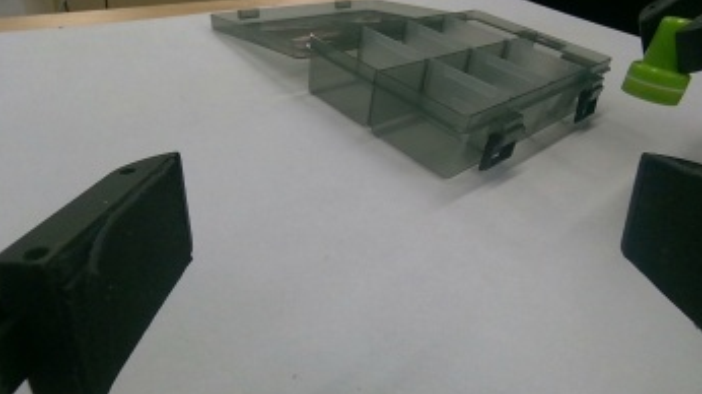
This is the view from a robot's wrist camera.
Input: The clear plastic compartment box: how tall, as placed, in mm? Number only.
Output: 43
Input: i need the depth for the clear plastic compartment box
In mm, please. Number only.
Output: 274
